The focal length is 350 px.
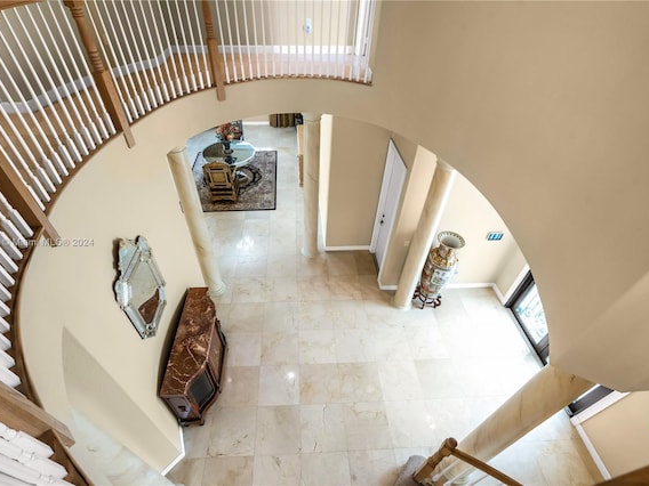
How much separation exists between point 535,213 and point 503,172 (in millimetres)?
462

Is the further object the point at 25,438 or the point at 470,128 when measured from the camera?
the point at 470,128

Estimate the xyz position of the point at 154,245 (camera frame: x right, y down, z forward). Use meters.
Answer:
(-1.82, 0.03, 3.68)

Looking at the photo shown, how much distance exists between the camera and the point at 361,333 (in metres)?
5.62

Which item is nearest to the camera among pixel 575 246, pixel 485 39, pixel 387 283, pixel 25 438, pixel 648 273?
pixel 25 438

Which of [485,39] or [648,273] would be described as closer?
[648,273]

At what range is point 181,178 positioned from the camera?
4.54 meters

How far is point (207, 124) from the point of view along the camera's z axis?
4092 mm

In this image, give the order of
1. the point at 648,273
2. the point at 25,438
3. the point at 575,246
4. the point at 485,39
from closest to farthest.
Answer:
the point at 25,438
the point at 648,273
the point at 575,246
the point at 485,39

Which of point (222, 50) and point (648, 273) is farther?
point (222, 50)

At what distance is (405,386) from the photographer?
501cm

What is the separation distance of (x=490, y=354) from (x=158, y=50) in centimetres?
622

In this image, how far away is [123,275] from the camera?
9.40 ft

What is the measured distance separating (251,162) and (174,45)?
506 cm

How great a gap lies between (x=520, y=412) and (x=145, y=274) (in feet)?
11.7

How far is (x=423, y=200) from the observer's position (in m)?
5.09

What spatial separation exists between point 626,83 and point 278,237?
605 centimetres

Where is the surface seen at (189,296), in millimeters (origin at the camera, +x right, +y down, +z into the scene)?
(-1818, 712, 4616)

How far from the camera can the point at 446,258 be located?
523 centimetres

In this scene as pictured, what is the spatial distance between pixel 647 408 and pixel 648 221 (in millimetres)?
3351

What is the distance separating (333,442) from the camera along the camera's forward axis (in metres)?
4.40

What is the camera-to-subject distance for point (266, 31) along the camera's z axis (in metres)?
4.38

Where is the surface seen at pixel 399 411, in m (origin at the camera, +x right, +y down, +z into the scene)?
(1.00, 2.27, 4.74)
